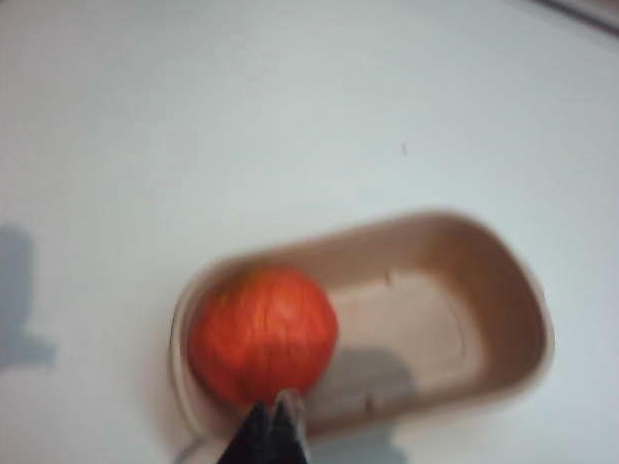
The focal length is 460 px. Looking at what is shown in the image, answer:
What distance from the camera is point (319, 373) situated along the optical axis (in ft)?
0.718

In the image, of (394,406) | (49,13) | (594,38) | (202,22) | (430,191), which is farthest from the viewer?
(49,13)

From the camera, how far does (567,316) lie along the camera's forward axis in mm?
272

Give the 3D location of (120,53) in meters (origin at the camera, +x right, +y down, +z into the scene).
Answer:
(-0.181, -0.170, 0.442)

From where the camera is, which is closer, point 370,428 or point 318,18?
point 370,428

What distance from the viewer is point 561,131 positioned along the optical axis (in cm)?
34.4

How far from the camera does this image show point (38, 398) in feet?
0.910

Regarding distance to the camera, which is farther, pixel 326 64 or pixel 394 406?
pixel 326 64

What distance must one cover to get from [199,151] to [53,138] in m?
0.130

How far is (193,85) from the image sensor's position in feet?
1.341

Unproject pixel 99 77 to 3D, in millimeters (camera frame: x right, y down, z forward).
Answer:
(-193, -142, 426)

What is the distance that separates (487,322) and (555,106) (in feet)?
0.651

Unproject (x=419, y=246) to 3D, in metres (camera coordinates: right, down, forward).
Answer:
(0.068, 0.009, 0.280)

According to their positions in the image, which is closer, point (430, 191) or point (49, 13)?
point (430, 191)

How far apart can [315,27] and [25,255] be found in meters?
0.315

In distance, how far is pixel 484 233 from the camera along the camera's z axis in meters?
0.255

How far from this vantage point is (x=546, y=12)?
0.418 meters

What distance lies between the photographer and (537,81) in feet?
1.223

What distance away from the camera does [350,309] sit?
28.6 cm

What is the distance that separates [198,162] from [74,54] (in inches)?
7.92

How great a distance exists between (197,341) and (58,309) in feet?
0.441

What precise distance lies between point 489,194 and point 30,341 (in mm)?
322

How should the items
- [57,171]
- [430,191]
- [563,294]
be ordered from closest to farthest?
[563,294], [430,191], [57,171]
